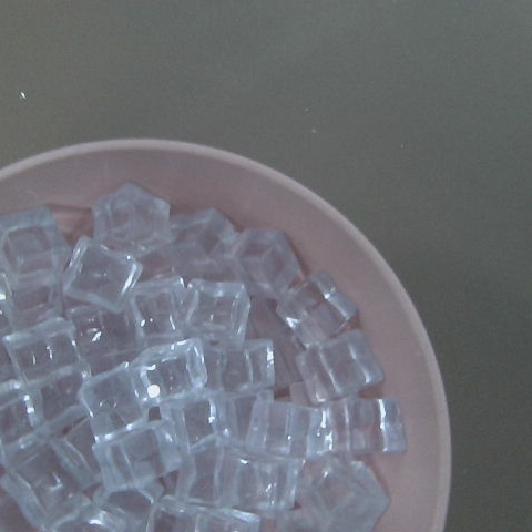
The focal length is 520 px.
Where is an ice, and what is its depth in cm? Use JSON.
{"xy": [338, 366], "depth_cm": 23.1}
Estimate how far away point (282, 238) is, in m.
0.24
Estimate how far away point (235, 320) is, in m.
0.24
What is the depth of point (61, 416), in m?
0.22
